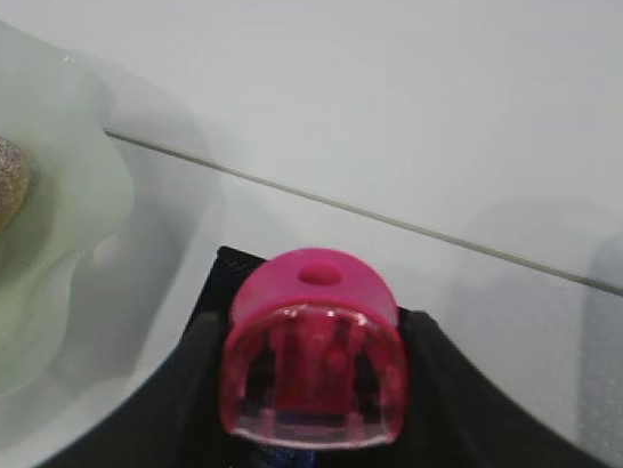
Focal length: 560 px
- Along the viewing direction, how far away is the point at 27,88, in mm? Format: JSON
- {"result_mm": 283}
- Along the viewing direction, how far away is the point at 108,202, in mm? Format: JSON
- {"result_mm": 253}
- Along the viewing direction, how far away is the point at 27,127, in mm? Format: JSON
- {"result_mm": 291}
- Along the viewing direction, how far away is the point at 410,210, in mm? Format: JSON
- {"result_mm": 320}
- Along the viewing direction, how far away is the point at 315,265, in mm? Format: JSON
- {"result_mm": 111}
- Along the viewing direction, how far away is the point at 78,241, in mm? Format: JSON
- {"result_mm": 261}
